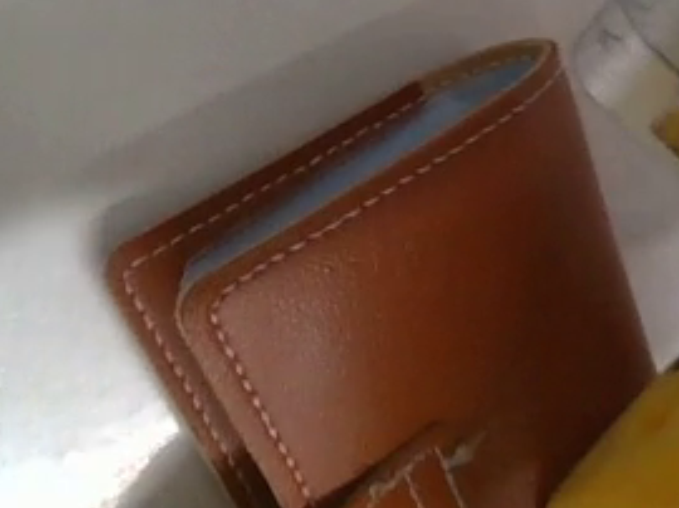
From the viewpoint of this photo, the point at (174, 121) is 148 mm away.
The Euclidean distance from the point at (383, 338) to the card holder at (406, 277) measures 10 mm.
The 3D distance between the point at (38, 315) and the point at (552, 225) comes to 78 mm.
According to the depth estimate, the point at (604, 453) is 169 mm from the camera.
